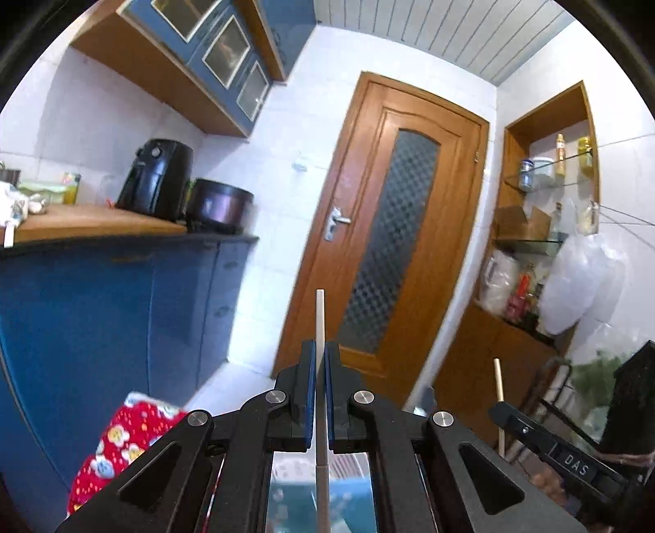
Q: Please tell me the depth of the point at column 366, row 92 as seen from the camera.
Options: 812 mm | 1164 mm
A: 1164 mm
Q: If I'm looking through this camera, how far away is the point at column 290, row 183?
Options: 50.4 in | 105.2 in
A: 50.4 in
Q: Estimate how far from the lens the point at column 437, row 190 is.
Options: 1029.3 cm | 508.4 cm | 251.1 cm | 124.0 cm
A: 124.0 cm
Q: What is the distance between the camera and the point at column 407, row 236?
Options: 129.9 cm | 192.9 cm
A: 129.9 cm
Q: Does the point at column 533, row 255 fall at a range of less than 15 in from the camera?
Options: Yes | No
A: No
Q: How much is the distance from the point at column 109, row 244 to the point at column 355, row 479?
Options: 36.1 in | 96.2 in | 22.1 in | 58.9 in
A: 22.1 in
